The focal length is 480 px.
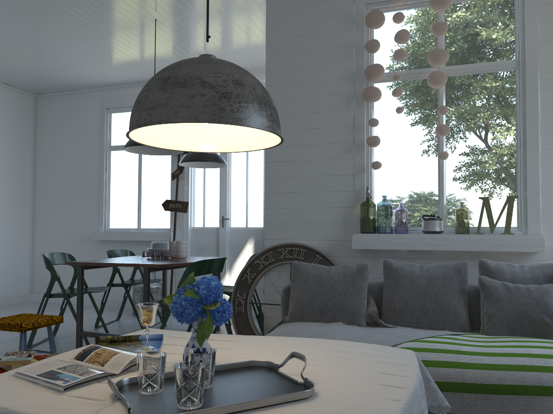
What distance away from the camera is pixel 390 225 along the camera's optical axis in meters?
10.9

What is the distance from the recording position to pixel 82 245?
812 cm

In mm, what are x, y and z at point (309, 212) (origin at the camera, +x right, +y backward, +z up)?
(303, -4435, 28)

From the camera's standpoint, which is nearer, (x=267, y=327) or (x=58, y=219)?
(x=267, y=327)

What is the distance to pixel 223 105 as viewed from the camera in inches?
62.9

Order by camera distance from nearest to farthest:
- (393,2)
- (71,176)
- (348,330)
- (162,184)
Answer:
(348,330), (393,2), (162,184), (71,176)

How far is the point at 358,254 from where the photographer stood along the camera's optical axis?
168 inches

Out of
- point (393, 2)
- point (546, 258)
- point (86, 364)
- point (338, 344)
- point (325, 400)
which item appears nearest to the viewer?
point (325, 400)

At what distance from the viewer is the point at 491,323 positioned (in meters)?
3.26

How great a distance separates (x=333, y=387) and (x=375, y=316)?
203cm

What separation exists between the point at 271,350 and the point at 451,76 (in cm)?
312

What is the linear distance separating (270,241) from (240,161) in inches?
118

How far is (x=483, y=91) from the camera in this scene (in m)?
4.05

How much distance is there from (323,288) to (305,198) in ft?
3.42

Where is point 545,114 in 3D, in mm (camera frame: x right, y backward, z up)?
(2152, -3836, 812)

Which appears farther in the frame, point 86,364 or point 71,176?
point 71,176

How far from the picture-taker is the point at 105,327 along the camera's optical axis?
5601 mm

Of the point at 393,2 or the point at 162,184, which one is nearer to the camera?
the point at 393,2

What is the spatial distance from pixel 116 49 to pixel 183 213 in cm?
254

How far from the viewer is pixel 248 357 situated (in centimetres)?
198

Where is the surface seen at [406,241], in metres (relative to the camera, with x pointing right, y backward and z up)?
(1.09, -3.99, -0.21)

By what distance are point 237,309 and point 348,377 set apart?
285 centimetres

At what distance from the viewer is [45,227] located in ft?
27.5
